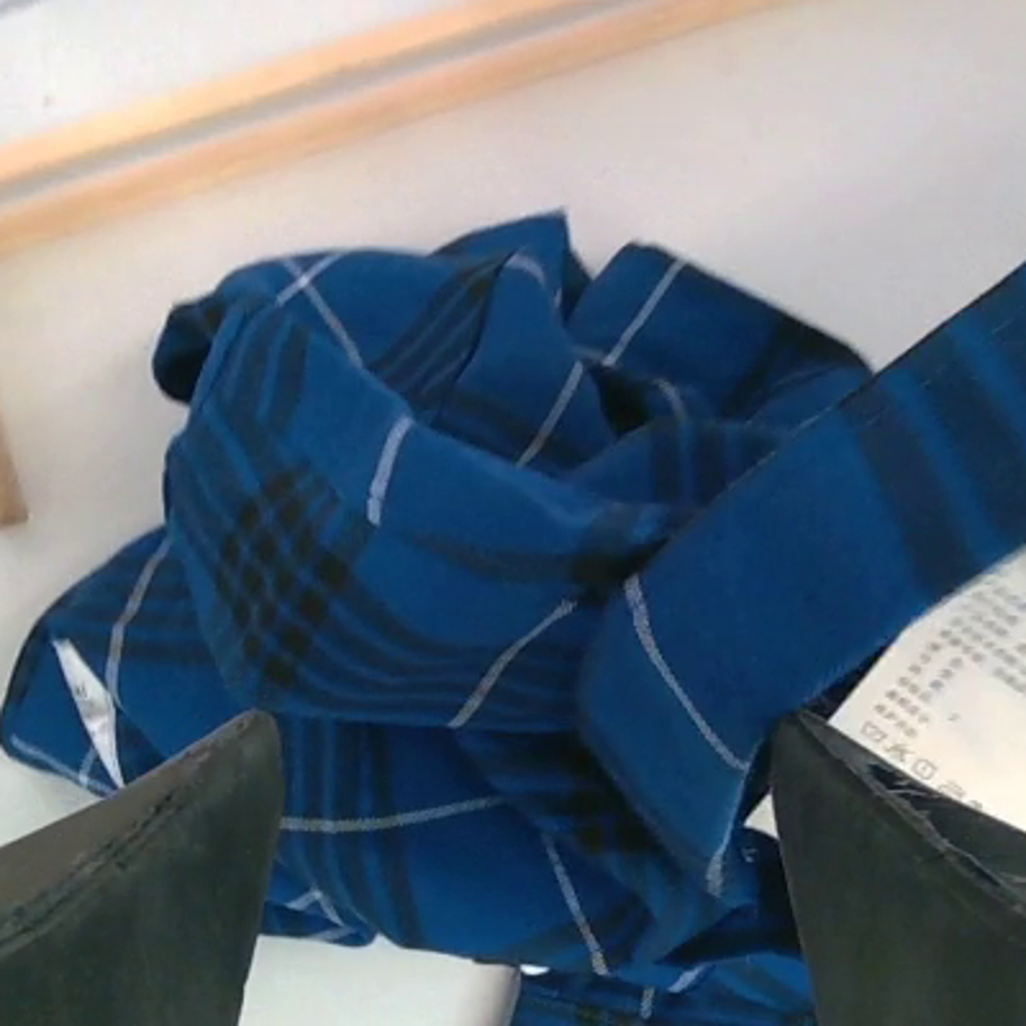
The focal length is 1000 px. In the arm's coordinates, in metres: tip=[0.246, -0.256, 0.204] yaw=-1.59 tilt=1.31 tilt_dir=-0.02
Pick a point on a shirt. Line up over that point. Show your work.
Shirt: pixel (527, 527)
Going straight down, the gripper lands at: (523, 890)
Gap right in the image: about 0.000 m
Gap up in the image: about 0.051 m
Image right, in the arm's axes = (cos(yaw), sin(yaw)) = (cos(-1.59), sin(-1.59)) = (-0.019, -1.000)
Image up, in the arm's axes = (-sin(yaw), cos(yaw)) = (1.000, -0.019)
Move = gap right * image right + gap up * image up = 0.000 * (-0.019, -1.000) + 0.051 * (1.000, -0.019) = (0.051, -0.001) m
Goal = tip + move = (0.246, -0.256) + (0.051, -0.001) = (0.297, -0.257) m
Length of the move = sqrt(0.051^2 + (-0.001)^2) = 0.051 m
Lined up before the move (within 0.02 m)? 0.051 >= 0.02, so no
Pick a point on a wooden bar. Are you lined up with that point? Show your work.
Wooden bar: pixel (111, 193)
Going straight down, the gripper lands at: (523, 890)
Gap right in the image: about -0.182 m
Gap up in the image: about 0.307 m
Image right, in the arm's axes = (cos(yaw), sin(yaw)) = (cos(-1.59), sin(-1.59)) = (-0.019, -1.000)
Image up, in the arm's axes = (-sin(yaw), cos(yaw)) = (1.000, -0.019)
Move = gap right * image right + gap up * image up = -0.182 * (-0.019, -1.000) + 0.307 * (1.000, -0.019) = (0.310, 0.176) m
Goal = tip + move = (0.246, -0.256) + (0.310, 0.176) = (0.556, -0.080) m
Length of the move = sqrt(0.310^2 + 0.176^2) = 0.356 m
Lined up (within 0.02 m)? 0.356 >= 0.02, so no
